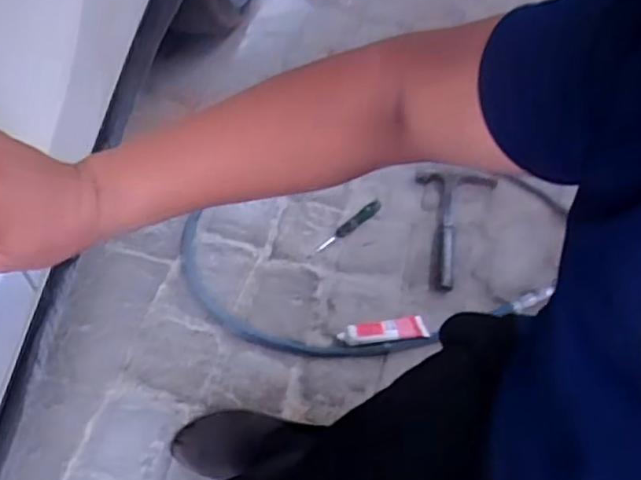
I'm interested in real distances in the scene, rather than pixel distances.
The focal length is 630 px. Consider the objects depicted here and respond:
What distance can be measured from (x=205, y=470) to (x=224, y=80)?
87.6 centimetres

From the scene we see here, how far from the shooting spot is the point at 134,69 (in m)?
1.206

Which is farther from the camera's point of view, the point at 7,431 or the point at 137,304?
the point at 137,304

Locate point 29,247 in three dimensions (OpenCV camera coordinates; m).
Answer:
(-0.194, 0.005, 0.427)

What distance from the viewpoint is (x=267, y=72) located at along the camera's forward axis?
153.6cm

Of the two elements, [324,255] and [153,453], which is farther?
[324,255]

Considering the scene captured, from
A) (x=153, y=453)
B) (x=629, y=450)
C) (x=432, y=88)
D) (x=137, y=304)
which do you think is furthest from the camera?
(x=137, y=304)

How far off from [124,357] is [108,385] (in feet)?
0.161

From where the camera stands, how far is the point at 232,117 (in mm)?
466

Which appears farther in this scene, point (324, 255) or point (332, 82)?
point (324, 255)

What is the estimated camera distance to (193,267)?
111.0 cm

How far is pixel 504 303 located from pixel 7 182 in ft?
2.685

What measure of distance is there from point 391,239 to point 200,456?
19.31 inches

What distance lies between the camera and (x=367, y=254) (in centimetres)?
111.9

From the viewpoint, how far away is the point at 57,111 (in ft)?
5.431

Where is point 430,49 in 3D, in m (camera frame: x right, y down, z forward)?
(0.080, -0.138, 0.450)

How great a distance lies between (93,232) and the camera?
1.494 feet

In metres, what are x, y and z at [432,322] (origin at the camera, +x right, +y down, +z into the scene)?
(0.183, 0.134, 1.018)

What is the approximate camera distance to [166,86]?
4.303ft

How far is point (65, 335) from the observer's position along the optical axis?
3.327ft

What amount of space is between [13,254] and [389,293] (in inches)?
28.89

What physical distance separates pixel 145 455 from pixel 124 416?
0.070m

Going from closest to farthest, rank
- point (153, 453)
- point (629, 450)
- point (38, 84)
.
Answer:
point (629, 450) < point (153, 453) < point (38, 84)
